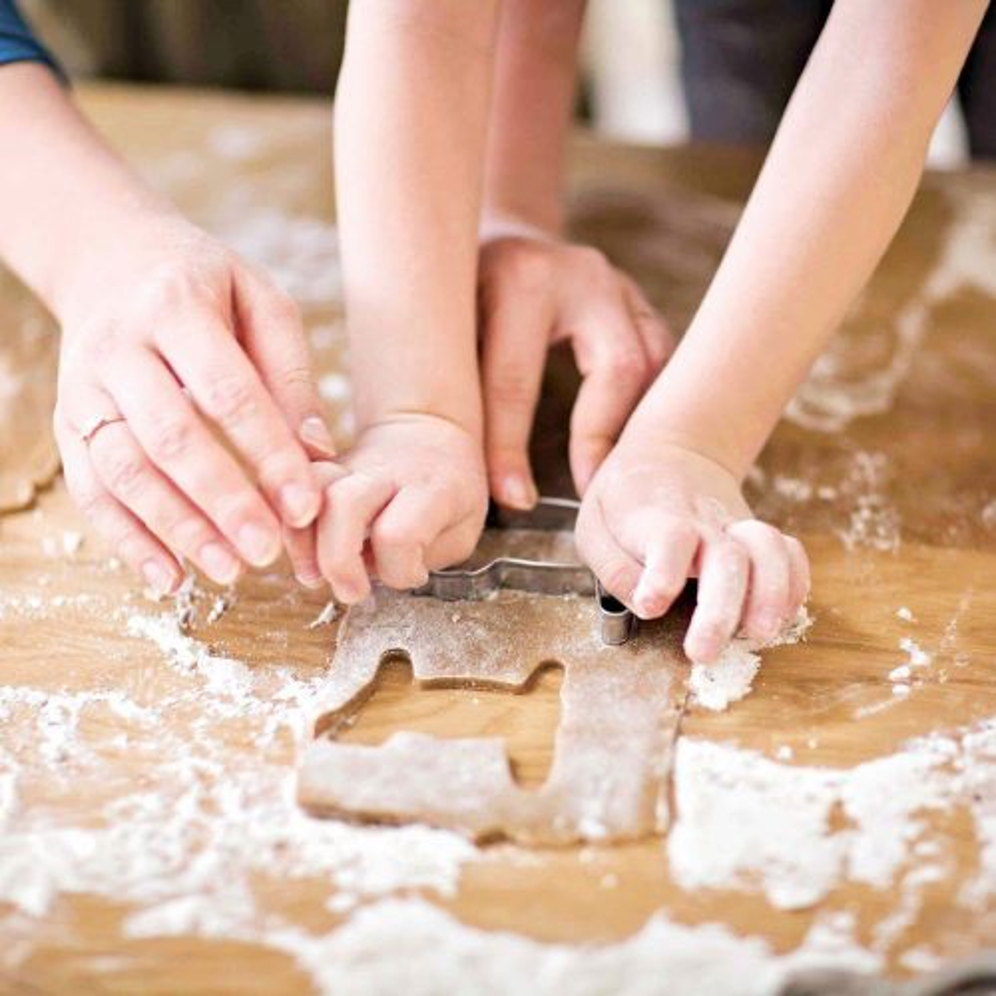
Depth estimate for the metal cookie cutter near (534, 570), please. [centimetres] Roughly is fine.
84 centimetres.
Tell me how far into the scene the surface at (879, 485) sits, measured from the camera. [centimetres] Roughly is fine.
92 centimetres.
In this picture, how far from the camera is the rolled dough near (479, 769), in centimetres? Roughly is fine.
76 centimetres.
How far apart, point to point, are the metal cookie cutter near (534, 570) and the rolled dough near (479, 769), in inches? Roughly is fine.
4 inches.
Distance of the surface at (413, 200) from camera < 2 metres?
Yes.
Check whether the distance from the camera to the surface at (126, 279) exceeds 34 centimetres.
Yes.
